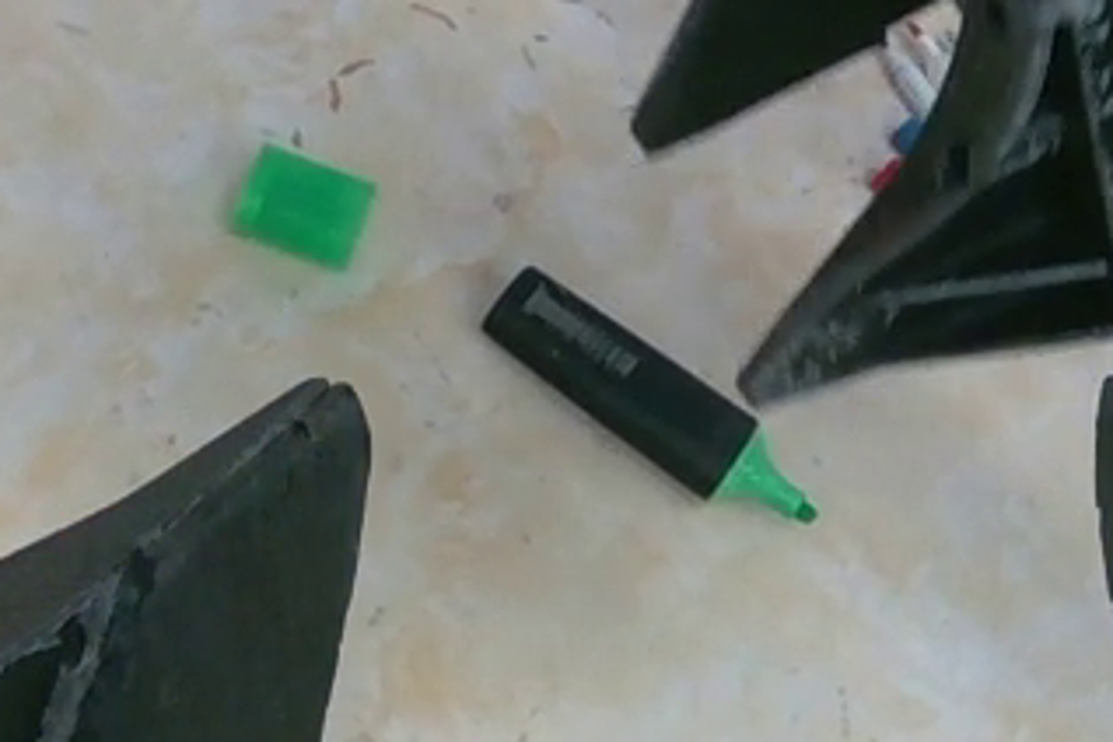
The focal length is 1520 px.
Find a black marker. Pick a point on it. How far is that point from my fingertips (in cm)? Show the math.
Where the fingertips would meet: pixel (728, 421), depth ≈ 14.9 cm
Black marker: pixel (603, 372), depth ≈ 38.5 cm
Forward = object depth - fingertip depth = 38.5 - 14.9 = 23.6 cm
Right of the fingertips ≈ -3.2 cm
Down from the fingertips ≈ 1.8 cm
Straight-line distance = √(forward² + right² + down²) = √(23.6² + (-3.2)² + 1.8²) = 23.9 cm
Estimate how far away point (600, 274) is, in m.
0.419
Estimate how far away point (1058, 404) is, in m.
0.472
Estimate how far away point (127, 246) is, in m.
0.359
